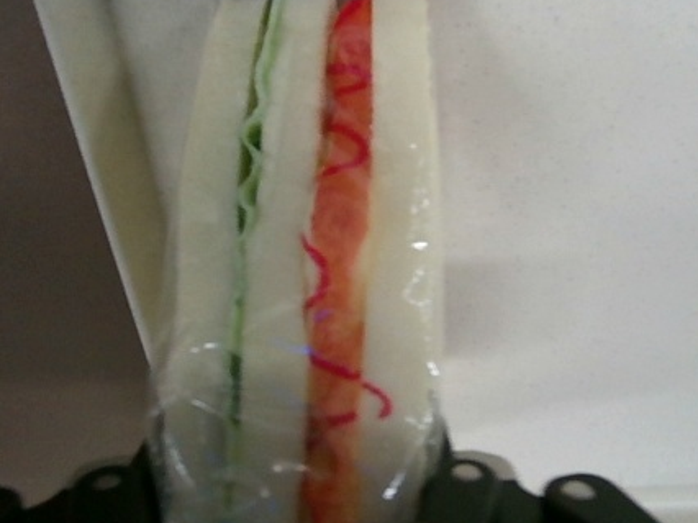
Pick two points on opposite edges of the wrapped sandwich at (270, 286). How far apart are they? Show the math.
Real size ≈ 4.6 cm
Endpoints: (177, 286), (441, 286)
Apparent size = 441 - 177 = 264 px
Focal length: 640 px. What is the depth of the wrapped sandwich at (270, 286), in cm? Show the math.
Distance = focal length × real size / apparent size = 640 × 4.6 / 264 = 11.2 cm
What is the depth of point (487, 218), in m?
0.174
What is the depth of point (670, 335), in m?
0.198
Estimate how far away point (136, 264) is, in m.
0.176
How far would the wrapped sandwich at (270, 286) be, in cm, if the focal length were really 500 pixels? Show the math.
Distance = focal length × real size / apparent size = 500 × 4.6 / 264 = 8.7 cm
